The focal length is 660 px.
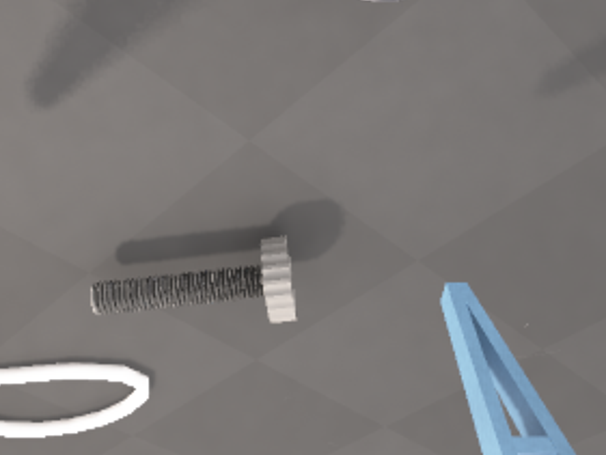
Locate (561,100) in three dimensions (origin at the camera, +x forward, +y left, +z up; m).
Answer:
(0.140, -0.053, 0.027)

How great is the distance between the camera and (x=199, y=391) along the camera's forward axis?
21.1 centimetres

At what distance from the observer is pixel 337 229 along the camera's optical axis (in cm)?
16.3

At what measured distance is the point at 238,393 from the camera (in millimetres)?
213

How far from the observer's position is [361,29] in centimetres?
12.2

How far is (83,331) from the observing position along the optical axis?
184 mm

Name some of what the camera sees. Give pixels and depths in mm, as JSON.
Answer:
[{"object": "bolt", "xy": [208, 287], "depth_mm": 156}]

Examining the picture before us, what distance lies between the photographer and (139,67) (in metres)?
0.124

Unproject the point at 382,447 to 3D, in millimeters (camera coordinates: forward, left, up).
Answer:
(245, -26, -73)

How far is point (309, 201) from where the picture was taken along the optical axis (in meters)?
0.155

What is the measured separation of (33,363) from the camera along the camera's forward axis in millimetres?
194
